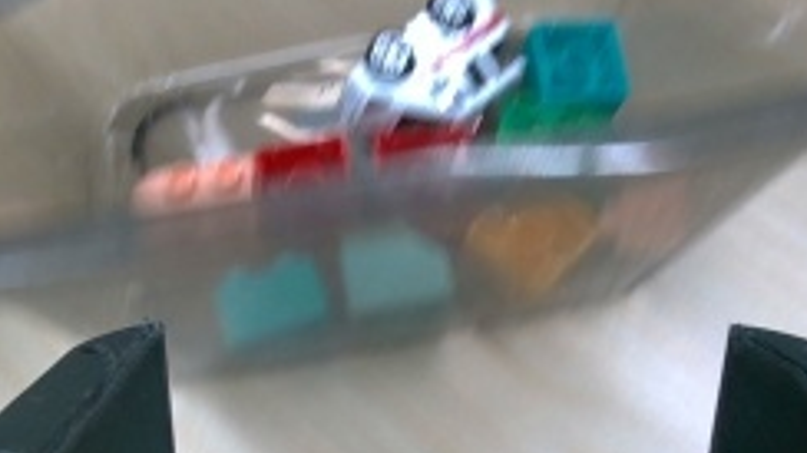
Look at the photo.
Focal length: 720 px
is the white toy car at (x=431, y=74) thinner than 0.049 m across
yes
Find the distance between the white toy car at (x=431, y=74) and the camera.
0.235 m
Give the true size of the white toy car at (x=431, y=74) along its longest axis.
0.062 m
